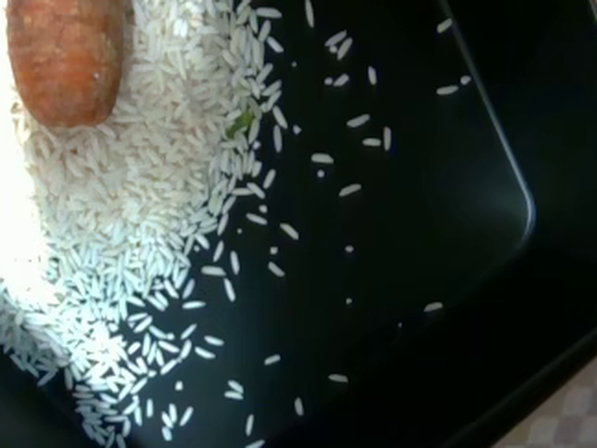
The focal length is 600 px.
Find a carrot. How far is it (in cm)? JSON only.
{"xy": [65, 34], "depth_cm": 13.1}
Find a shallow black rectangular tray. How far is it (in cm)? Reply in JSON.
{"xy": [531, 220], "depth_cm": 20.7}
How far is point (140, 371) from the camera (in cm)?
18.8
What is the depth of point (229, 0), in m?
0.164
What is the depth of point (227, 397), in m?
0.198
